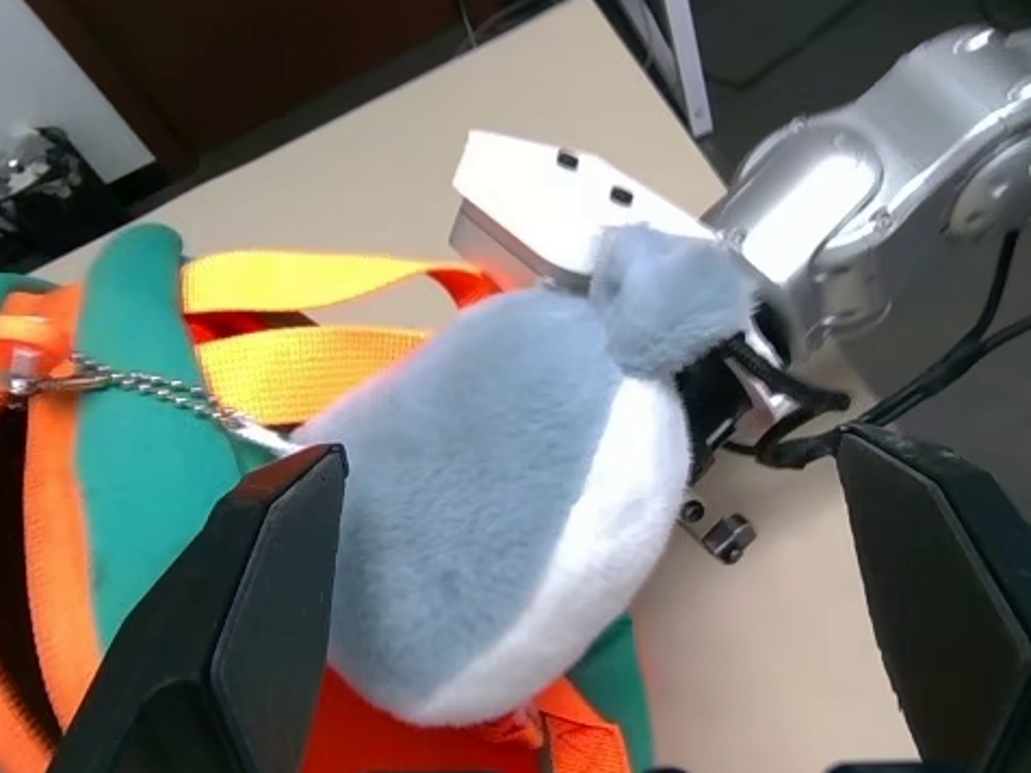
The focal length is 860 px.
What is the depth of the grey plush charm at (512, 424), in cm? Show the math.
Physical size ≈ 5.9 cm
Endpoints: (444, 331), (635, 594)
Size in pixels = √((635 - 444)² + (594 - 331)²) = 325 px
Depth = focal length × physical size / size in pixels = 860 × 5.9 / 325 = 15.6 cm
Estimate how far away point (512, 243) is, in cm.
19.5
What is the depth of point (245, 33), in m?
2.062
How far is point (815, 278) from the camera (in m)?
0.247
